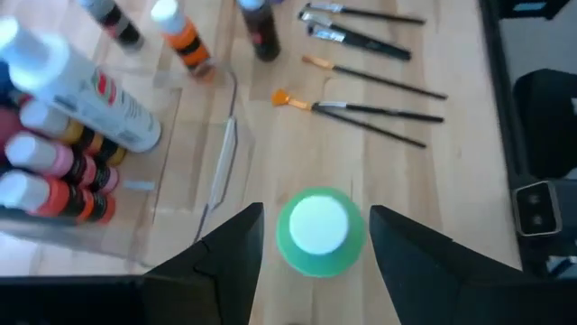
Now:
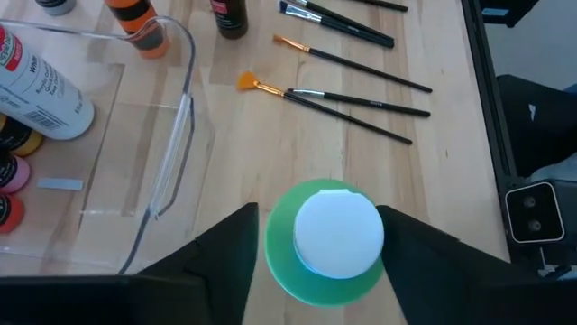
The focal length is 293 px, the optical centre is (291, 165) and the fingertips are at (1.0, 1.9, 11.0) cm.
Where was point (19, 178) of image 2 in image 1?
[111, 181]
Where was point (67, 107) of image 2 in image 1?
[143, 128]
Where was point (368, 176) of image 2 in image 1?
[385, 177]
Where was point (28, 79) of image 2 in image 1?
[120, 109]
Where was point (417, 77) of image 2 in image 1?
[433, 85]
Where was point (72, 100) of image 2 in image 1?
[146, 122]
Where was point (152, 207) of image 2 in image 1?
[210, 203]
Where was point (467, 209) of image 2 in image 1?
[478, 205]
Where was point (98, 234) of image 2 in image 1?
[168, 224]
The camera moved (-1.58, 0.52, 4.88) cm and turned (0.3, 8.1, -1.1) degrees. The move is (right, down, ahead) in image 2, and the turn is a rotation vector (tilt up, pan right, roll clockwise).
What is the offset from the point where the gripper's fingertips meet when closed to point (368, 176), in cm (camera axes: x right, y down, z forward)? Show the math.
In image 1: (385, 177)
Lens distortion: small
With the camera's turn undone = (385, 177) rotated by (-0.3, -8.1, 1.1) degrees = (341, 179)
Disparity in x = 341 - 368 = -27 px
Pixels from centre = 341 - 291 = 50 px
Depth = (focal length · move right - pixels from centre · move ahead) / disparity = (293 · (-1.58) - 50 · 4.88) / (-27) = (-462.94 - 244) / (-27) = -706.94 / (-27) = 26.2 cm
Right of the camera = (x - centre x) · depth / focal length = (368 - 291) · 26.2 / 293 = 6.9 cm
Down from the camera = (y - centre y) · depth / focal length = (176 - 165) · 26.2 / 293 = 1.0 cm
Offset = (right, down, depth) - fingertips = (6.9, 1.0, 26.2) - (1.0, 1.9, 11.0) = (5.9, -0.9, 15.2) cm
Between the fingers? no
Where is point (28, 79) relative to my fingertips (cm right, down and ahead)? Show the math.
In image 1: (120, 109)
Lens distortion: small
With the camera's turn undone = (120, 109) rotated by (-0.3, -8.1, 1.1) degrees = (61, 101)
Disparity in x = 61 - 28 = 33 px
Pixels from centre = 61 - 291 = -230 px
Depth = (focal length · move right - pixels from centre · move ahead) / disparity = (293 · (-1.58) - (-230) · 4.88) / 33 = (-462.94 - (-1122.4)) / 33 = 659.46 / 33 = 20.0 cm
Right of the camera ≈ -18.2 cm
Down from the camera ≈ -5.9 cm
Offset = (right, down, depth) - fingertips = (-18.2, -5.9, 20.0) - (1.0, 1.9, 11.0) = (-19.2, -7.8, 9.0) cm
Between the fingers? no
